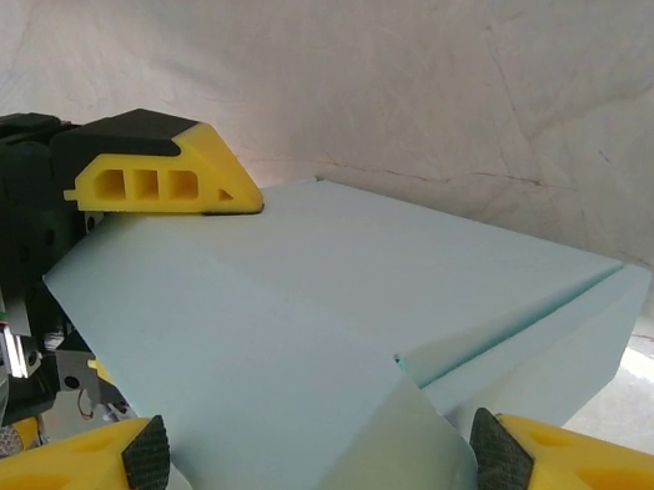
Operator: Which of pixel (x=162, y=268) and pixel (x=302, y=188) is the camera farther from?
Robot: pixel (x=302, y=188)
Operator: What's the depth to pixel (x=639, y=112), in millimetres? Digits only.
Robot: 155
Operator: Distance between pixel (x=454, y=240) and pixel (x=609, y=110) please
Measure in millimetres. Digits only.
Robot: 63
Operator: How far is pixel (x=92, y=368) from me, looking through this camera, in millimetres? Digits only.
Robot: 183
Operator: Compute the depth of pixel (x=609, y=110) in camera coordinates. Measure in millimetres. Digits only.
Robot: 160
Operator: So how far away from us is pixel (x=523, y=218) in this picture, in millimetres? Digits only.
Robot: 189
